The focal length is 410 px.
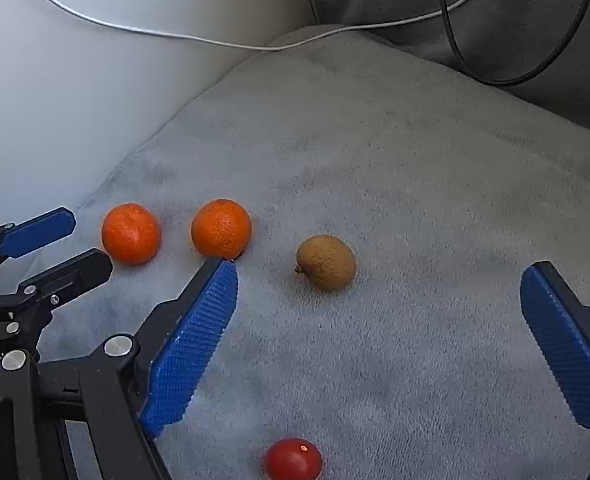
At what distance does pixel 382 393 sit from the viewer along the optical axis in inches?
7.05

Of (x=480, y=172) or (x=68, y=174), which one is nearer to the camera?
(x=480, y=172)

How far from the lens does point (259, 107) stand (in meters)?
0.30

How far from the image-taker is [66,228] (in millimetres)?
239

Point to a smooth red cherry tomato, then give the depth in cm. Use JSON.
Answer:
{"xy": [293, 462], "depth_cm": 15.9}

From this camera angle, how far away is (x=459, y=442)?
0.15 meters

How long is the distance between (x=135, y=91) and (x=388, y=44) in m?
0.22

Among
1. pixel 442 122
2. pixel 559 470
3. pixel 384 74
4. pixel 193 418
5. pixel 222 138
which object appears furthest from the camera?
pixel 222 138

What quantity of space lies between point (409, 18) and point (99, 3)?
0.24m

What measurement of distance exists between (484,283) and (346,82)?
17.9 centimetres

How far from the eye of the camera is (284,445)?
16.5 cm

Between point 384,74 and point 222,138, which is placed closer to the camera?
point 384,74

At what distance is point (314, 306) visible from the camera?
8.27 inches

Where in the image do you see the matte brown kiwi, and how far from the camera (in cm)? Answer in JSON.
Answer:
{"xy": [326, 263], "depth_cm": 19.6}

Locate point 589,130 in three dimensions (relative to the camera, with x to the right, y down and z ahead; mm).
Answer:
(180, -61, 196)

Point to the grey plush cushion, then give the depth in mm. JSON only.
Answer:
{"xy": [440, 233], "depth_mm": 204}

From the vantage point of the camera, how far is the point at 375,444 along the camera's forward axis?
16.7cm

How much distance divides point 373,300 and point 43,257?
0.879 feet

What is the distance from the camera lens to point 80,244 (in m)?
0.29

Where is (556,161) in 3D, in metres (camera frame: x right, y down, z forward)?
(0.149, -0.040, 0.195)
